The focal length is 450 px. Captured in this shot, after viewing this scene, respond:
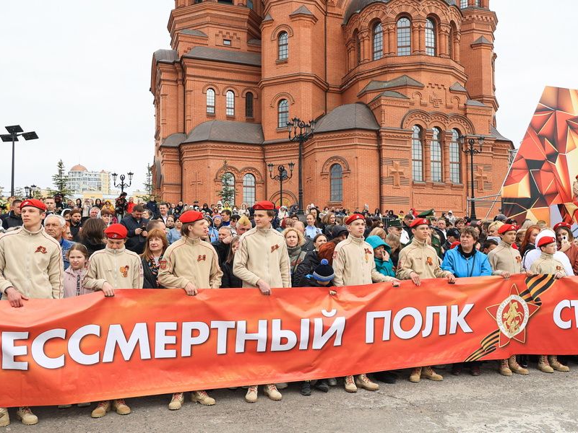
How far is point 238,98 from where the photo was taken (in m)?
38.1

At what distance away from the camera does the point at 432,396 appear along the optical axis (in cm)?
518

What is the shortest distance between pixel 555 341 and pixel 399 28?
103 ft

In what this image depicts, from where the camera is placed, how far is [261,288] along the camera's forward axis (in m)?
5.15

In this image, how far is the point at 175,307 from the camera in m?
4.89

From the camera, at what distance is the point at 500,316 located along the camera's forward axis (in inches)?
245

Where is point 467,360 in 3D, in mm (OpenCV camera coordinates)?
(2357, 1902, 5986)

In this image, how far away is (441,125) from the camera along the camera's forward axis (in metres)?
32.1

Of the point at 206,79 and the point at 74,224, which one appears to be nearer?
the point at 74,224

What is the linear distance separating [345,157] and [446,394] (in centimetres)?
2649

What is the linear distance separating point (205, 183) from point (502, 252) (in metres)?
29.0

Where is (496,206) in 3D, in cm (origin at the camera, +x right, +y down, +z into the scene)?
(1490, -75, 3262)

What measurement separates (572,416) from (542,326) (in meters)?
1.93

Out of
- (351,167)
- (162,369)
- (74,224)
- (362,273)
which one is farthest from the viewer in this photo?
(351,167)

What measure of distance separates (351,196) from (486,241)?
2289 centimetres

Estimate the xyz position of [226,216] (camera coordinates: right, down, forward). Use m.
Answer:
(-1.75, 0.01, 12.51)

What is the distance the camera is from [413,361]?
573 centimetres

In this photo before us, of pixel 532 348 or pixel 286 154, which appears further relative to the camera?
pixel 286 154

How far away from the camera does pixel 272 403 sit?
16.0ft

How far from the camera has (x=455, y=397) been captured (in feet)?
17.0

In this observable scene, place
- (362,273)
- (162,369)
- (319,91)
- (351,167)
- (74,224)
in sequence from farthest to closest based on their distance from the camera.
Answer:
(319,91)
(351,167)
(74,224)
(362,273)
(162,369)

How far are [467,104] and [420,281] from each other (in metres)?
30.6

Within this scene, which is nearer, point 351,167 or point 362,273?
point 362,273
